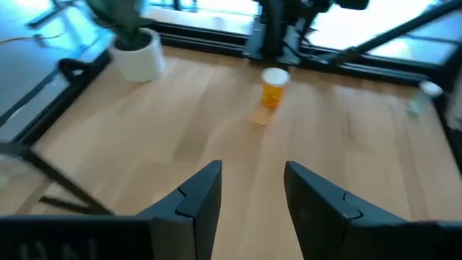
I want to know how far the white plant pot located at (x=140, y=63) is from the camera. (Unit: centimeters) approximately 48.0 centimeters
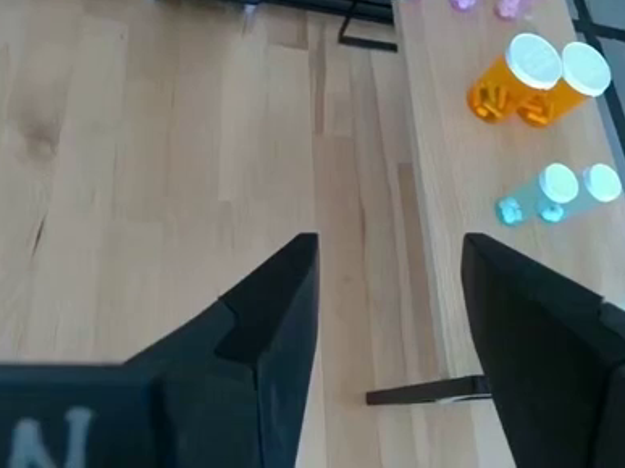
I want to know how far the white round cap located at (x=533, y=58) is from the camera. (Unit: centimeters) approximately 39.1 centimeters
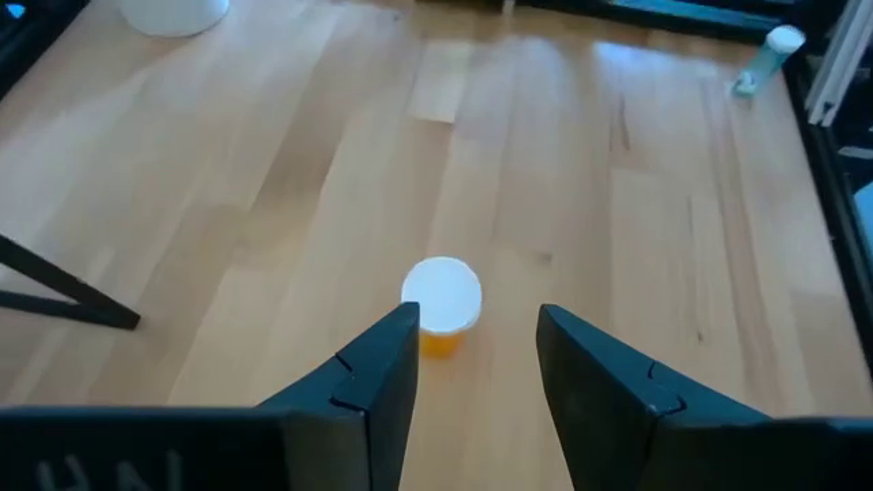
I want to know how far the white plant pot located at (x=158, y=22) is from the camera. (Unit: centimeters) approximately 41.7 centimeters
